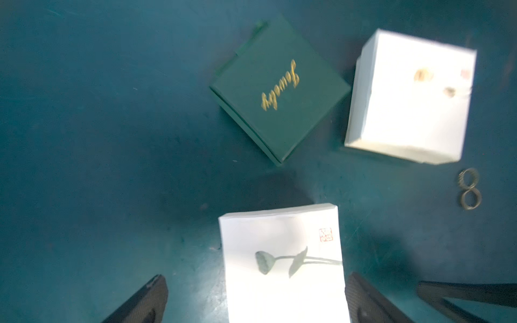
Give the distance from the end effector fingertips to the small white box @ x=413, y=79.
7.4 inches.
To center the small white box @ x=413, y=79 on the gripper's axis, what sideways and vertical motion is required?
Right 5.2 inches, then up 3.3 inches.
